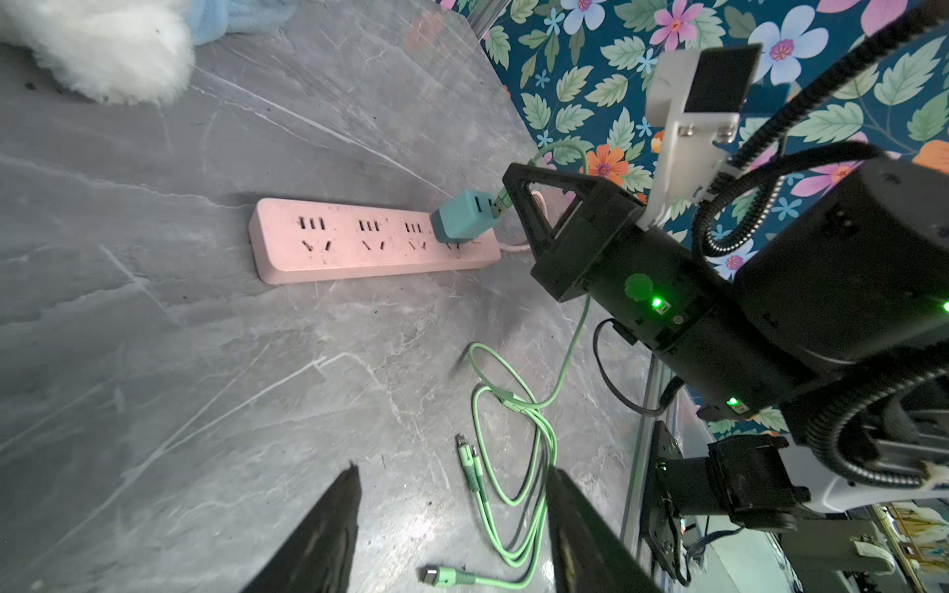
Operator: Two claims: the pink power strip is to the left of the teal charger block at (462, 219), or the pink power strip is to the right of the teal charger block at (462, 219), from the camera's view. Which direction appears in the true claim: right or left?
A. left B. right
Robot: A
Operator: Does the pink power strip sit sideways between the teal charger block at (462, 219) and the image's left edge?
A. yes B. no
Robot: A
